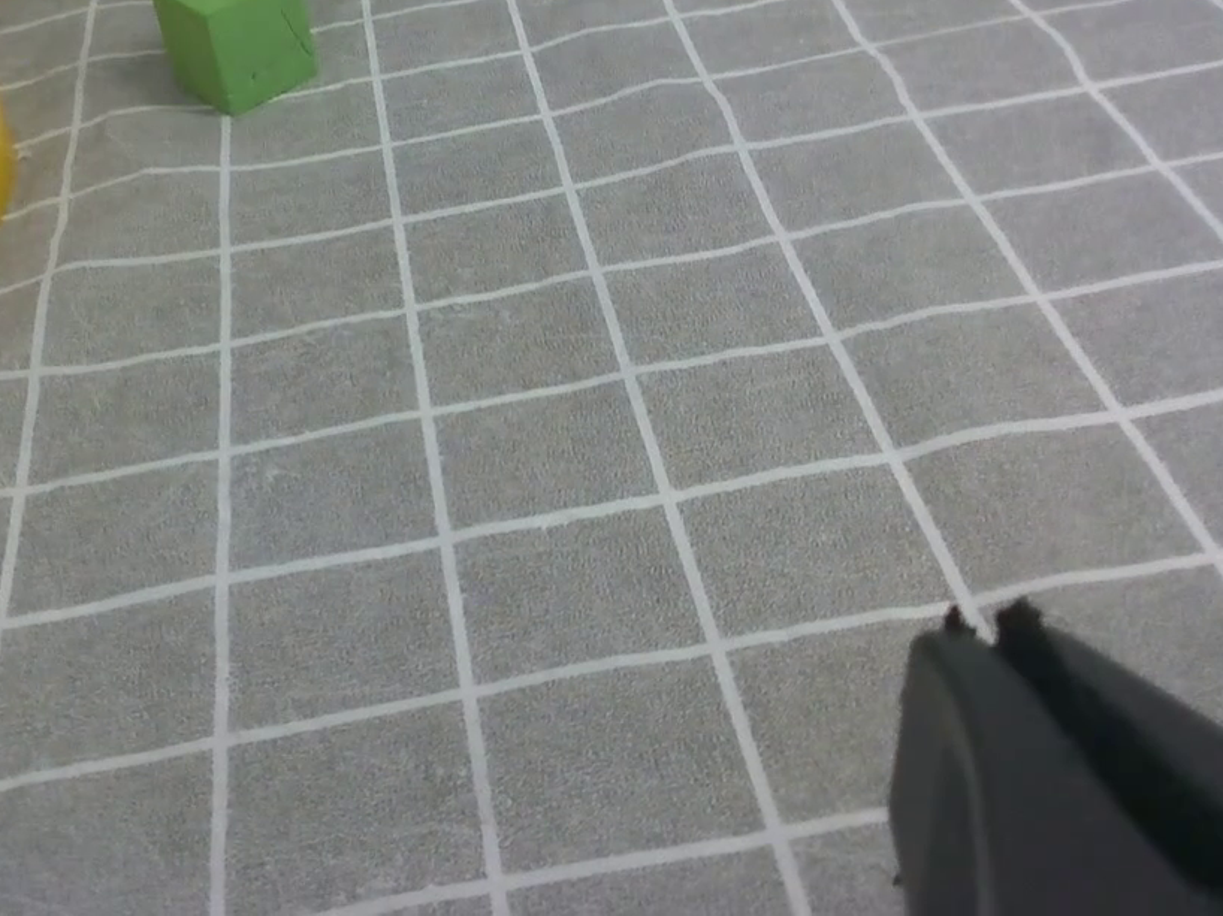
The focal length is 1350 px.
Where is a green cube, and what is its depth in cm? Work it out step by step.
Pixel: (228, 2)
Endpoints: (169, 55), (303, 3)
Size in the image = sqrt((303 - 169)^2 + (55 - 3)^2) = 144 px
True size ≈ 4.6 cm
Depth = focal length * true size / size in the image = 1350 * 4.6 / 144 = 43.1 cm
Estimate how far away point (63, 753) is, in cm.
26.7
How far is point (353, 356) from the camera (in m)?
0.340
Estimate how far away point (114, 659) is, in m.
0.282
